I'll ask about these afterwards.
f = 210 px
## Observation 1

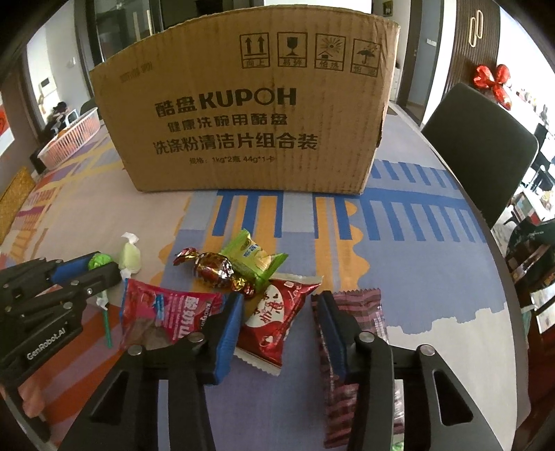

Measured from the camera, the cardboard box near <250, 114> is 4.9 inches away.
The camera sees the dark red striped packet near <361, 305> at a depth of 4.7 inches.
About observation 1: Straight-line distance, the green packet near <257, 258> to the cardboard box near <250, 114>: 3.8 inches.
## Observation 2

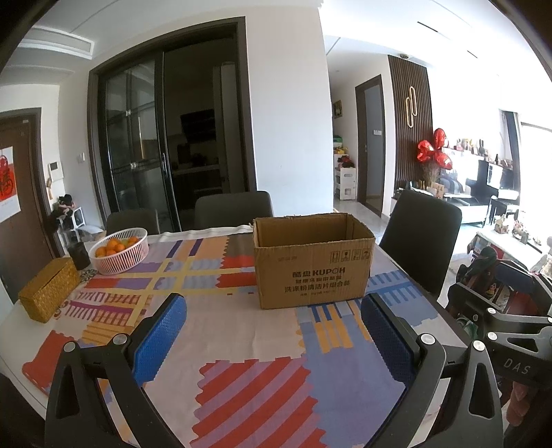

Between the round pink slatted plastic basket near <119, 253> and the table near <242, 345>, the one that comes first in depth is the table.
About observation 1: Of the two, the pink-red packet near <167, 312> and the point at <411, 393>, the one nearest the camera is the point at <411, 393>.
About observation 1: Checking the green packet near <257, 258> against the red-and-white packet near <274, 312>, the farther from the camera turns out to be the green packet.
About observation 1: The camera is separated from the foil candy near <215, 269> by 5.1 inches.
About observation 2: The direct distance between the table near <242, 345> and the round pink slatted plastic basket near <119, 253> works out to 19.7 inches.
